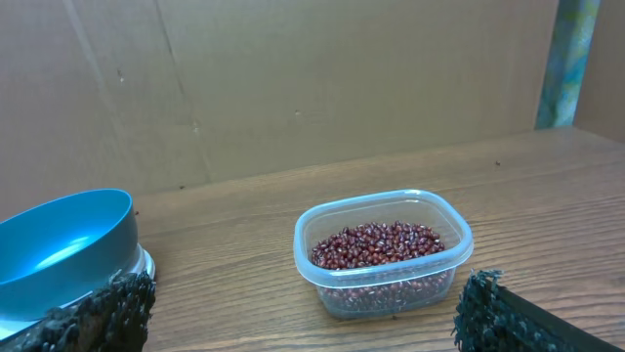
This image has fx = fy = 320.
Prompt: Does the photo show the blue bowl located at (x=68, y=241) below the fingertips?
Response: No.

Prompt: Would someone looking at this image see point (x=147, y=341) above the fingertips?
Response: No.

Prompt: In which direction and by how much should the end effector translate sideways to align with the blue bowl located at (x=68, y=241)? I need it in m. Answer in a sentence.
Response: The lateral move that lines the hand up with the blue bowl is 0.31 metres left.

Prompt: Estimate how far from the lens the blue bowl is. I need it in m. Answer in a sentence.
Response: The distance between the lens and the blue bowl is 0.40 metres.

